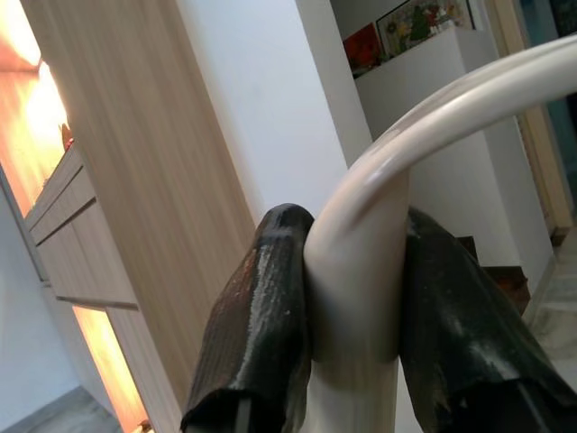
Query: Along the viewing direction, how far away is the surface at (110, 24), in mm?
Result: 958 millimeters
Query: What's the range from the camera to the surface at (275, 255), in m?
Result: 0.064 meters
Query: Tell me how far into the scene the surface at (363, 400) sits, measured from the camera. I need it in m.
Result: 0.079 meters
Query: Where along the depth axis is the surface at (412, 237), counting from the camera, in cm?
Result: 6.9 centimeters
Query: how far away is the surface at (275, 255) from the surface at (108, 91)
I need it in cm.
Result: 105.3 centimeters
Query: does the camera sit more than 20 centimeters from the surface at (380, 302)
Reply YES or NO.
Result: NO
